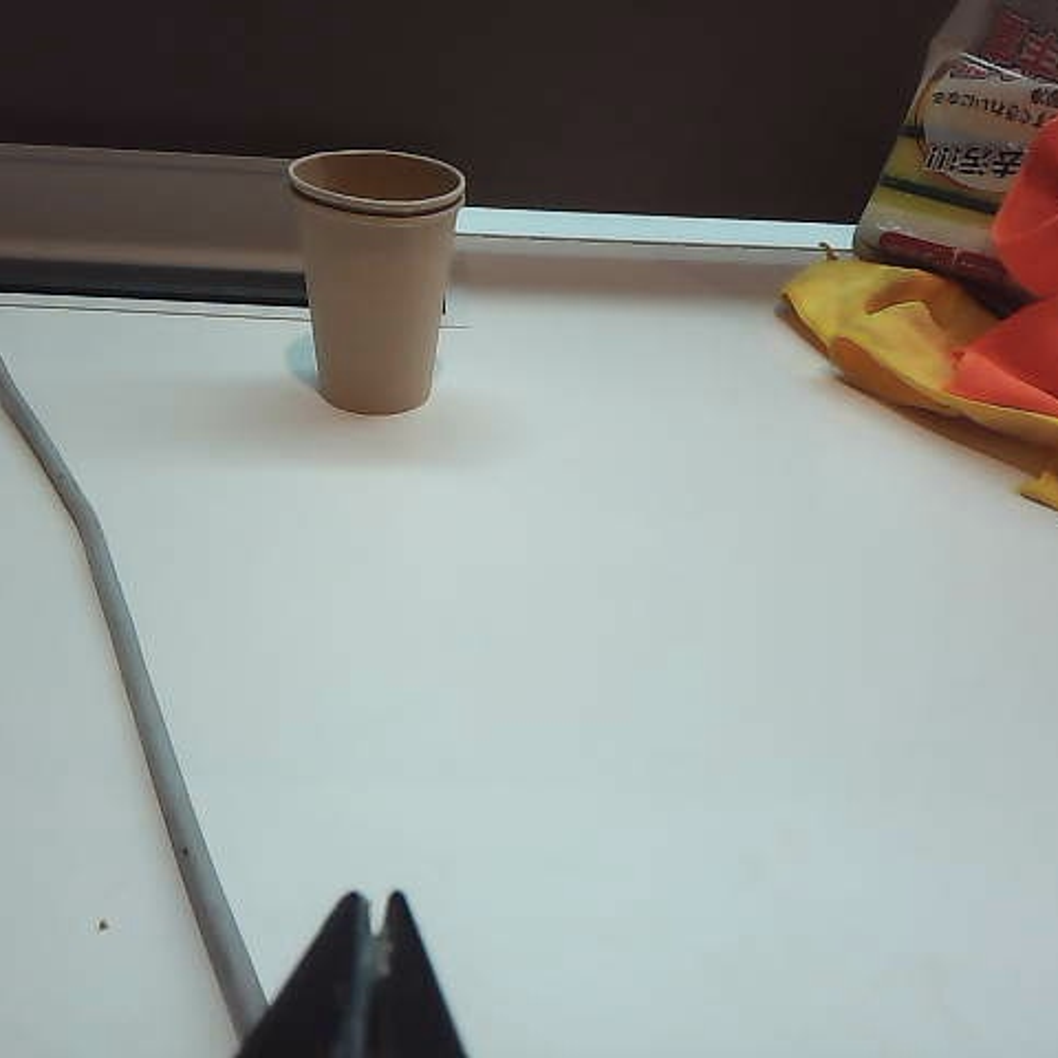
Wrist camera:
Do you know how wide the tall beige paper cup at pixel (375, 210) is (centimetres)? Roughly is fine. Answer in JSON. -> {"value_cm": 6}
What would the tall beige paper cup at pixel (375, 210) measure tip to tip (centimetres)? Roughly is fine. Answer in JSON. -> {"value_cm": 12}
